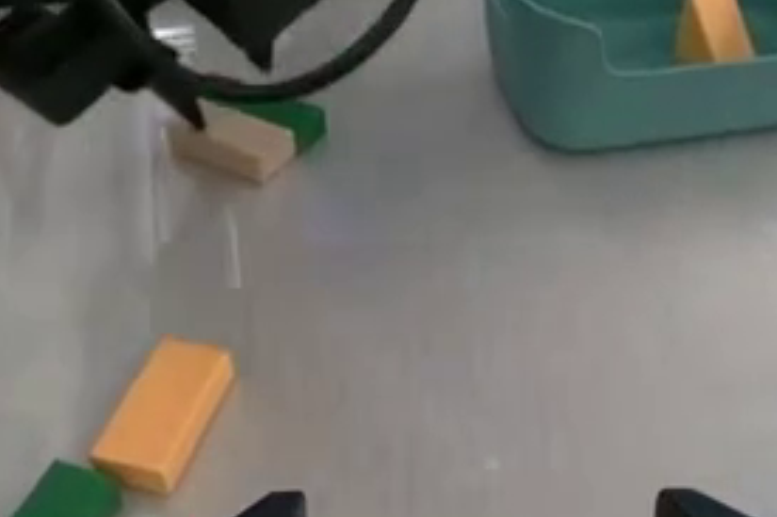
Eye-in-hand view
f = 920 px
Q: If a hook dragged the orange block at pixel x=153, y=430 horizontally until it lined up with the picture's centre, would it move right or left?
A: Right
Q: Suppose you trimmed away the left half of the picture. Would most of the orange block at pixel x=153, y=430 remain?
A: No
